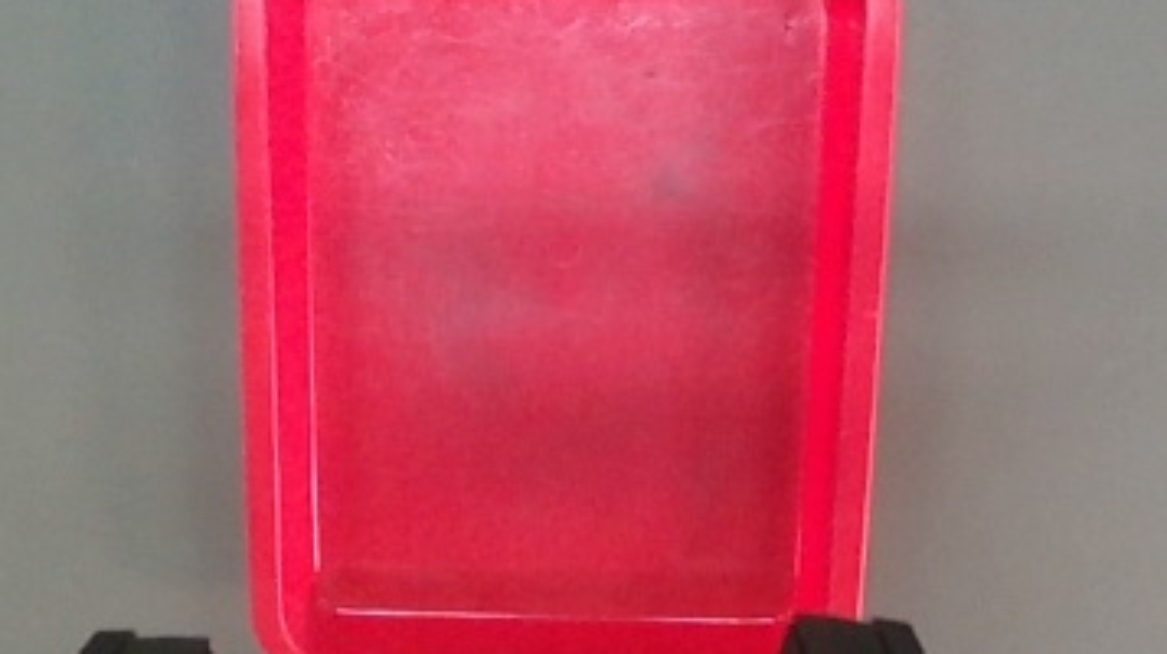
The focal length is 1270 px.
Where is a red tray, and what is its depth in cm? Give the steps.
Position in the image: (563, 161)
Endpoints: (245, 301), (882, 312)
Apparent size = √((882 − 245)² + (312 − 301)²) = 637 px
Real size ≈ 26.3 cm
Distance = focal length × real size / apparent size = 1270 × 26.3 / 637 = 52.4 cm
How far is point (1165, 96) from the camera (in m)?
0.53
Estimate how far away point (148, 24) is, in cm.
53.1
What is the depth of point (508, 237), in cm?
54.5
